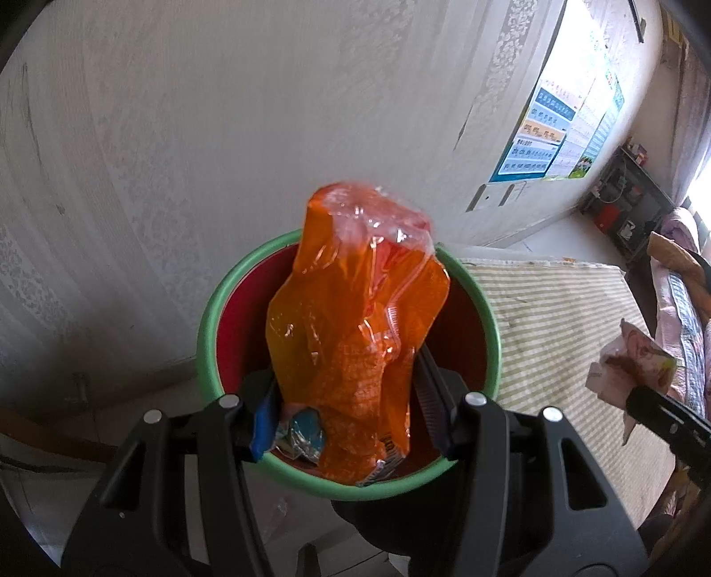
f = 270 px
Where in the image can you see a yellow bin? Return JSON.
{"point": null}
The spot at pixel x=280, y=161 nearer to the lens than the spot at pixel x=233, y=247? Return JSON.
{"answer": true}
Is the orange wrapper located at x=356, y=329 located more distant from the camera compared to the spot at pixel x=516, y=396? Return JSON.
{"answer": false}
